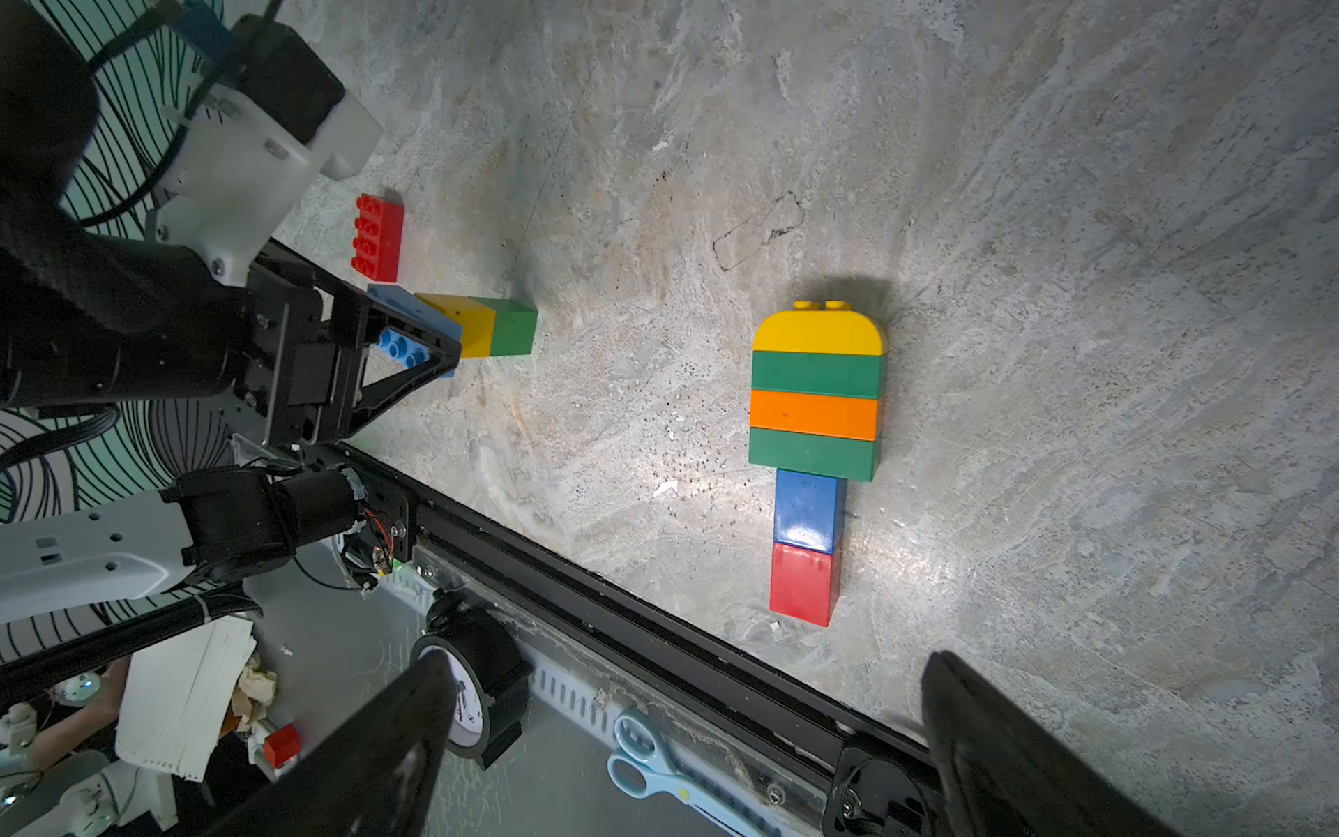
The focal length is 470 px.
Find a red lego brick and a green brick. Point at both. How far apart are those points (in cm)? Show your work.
Red lego brick: pixel (806, 573), depth ≈ 25.0 cm
Green brick: pixel (848, 376), depth ≈ 22.7 cm
Difference across the image ≈ 9.7 cm
Depth difference = 25.0 − 22.7 = 2.3 cm
Total distance = √(difference across the image² + depth difference²) = √(9.7² + 2.3²) = 10.0 cm
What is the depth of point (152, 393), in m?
0.17
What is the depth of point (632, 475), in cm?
33.4
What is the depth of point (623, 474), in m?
0.34
